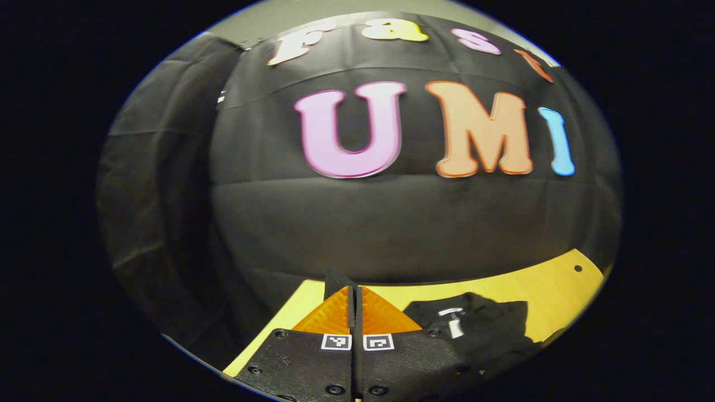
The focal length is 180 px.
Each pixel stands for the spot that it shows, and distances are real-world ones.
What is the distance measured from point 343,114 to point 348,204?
0.278m

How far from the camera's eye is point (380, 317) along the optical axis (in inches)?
3.28

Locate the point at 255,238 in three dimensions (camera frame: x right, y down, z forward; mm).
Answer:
(-356, 141, 534)

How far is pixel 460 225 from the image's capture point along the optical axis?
0.391 m

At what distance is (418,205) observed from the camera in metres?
0.409

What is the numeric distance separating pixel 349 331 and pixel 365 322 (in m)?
0.013

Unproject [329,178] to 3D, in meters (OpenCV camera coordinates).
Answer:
(-0.072, -0.070, 0.452)

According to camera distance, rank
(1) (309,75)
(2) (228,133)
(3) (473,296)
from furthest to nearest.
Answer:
(2) (228,133), (1) (309,75), (3) (473,296)

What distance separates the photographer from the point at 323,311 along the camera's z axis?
0.090 metres

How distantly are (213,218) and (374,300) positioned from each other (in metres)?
0.753

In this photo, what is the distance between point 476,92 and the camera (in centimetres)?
30.2

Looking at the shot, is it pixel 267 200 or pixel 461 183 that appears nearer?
pixel 461 183

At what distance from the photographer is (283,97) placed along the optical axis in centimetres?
45.8

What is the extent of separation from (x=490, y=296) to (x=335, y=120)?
66.3 cm

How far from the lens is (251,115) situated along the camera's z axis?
0.496 meters

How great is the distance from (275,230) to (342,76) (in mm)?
582

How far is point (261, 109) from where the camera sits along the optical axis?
0.484 m

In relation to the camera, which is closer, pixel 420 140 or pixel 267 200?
pixel 420 140

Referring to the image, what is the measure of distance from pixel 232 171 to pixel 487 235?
0.855 m

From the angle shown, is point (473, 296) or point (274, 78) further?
point (274, 78)

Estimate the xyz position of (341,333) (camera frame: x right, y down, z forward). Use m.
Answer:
(-0.008, 0.077, 0.067)

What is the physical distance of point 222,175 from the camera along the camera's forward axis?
0.539m

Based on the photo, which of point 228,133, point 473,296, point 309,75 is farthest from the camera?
point 228,133
